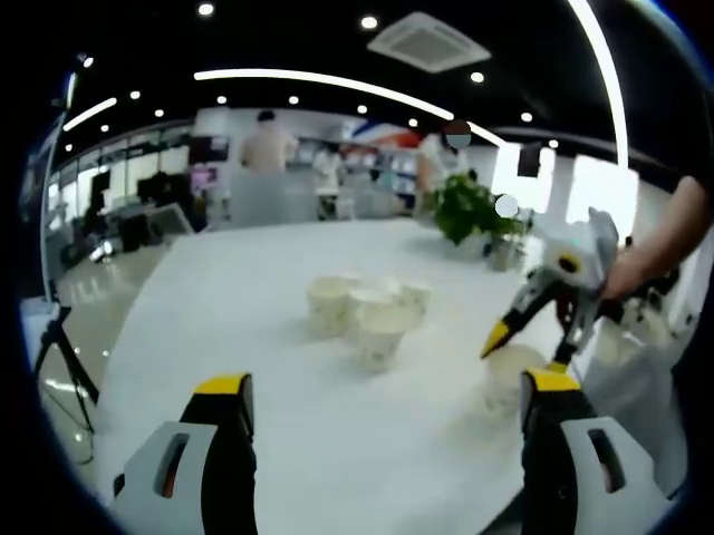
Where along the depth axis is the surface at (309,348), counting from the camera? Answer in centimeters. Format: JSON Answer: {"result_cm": 34.8}
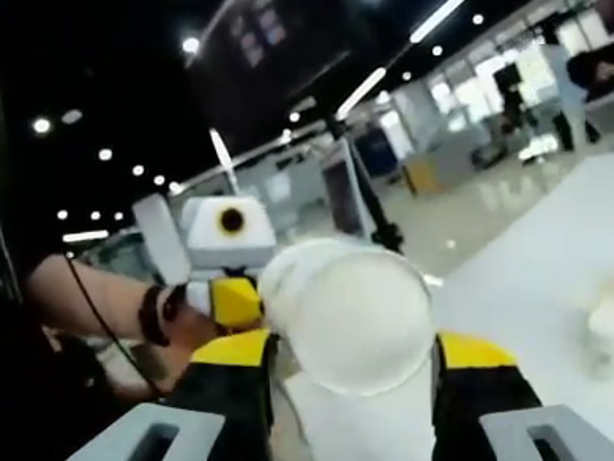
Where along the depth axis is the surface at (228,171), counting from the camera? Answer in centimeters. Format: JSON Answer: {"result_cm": 572.5}
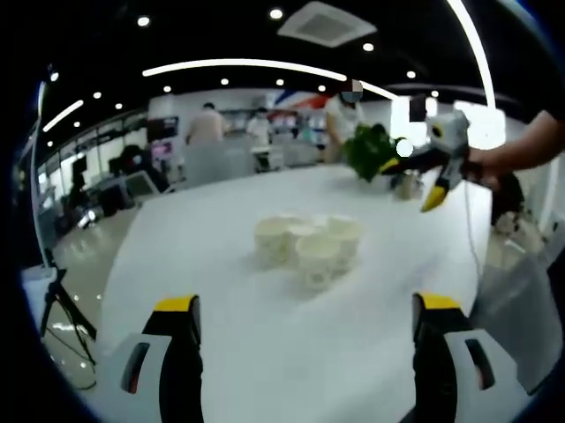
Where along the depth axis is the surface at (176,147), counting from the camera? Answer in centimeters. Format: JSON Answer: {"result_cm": 235.6}
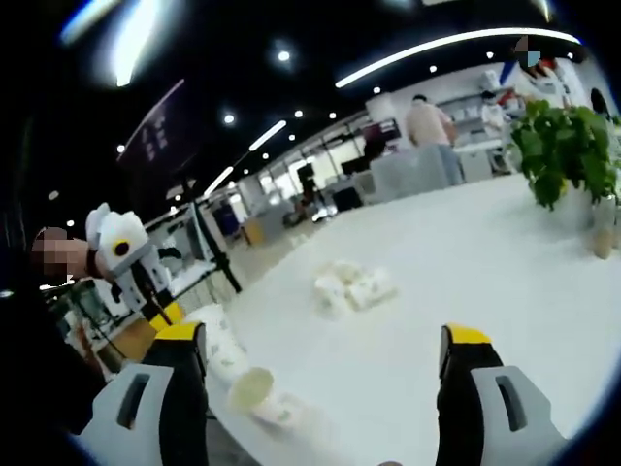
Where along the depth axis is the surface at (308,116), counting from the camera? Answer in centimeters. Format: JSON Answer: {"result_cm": 447.7}
